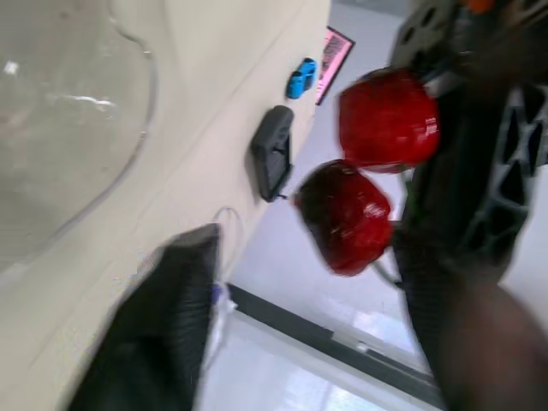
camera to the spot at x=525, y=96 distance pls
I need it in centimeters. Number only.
8.1
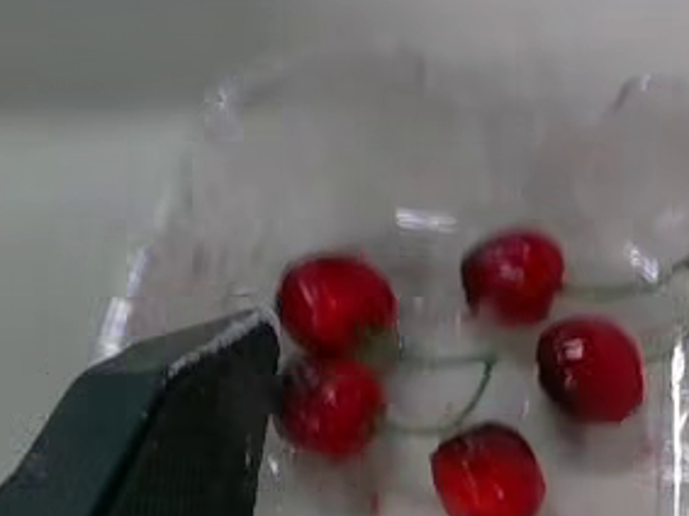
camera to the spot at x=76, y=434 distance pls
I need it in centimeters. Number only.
7.1
